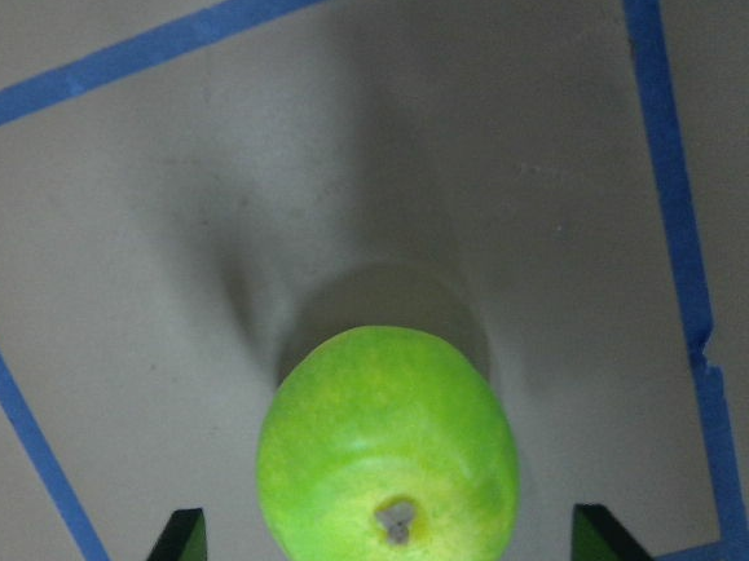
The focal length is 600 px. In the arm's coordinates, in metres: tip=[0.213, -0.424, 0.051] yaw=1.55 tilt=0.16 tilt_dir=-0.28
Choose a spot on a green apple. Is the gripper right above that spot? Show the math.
Green apple: pixel (388, 467)
Where the gripper would land: (385, 519)
Gap right in the image ~ 0.001 m
Gap up in the image ~ 0.020 m
Image right, in the arm's axes = (cos(yaw), sin(yaw)) = (cos(1.55), sin(1.55)) = (0.021, 1.000)
Image up, in the arm's axes = (-sin(yaw), cos(yaw)) = (-1.000, 0.021)
Move = gap right * image right + gap up * image up = 0.001 * (0.021, 1.000) + 0.020 * (-1.000, 0.021) = (-0.020, 0.001) m
Target = tip + move = (0.213, -0.424) + (-0.020, 0.001) = (0.193, -0.423) m
Distance to move = sqrt((-0.020)**2 + 0.001**2) = 0.02002 m
Lined up (within 0.02 m)? 0.02002 >= 0.02, so no
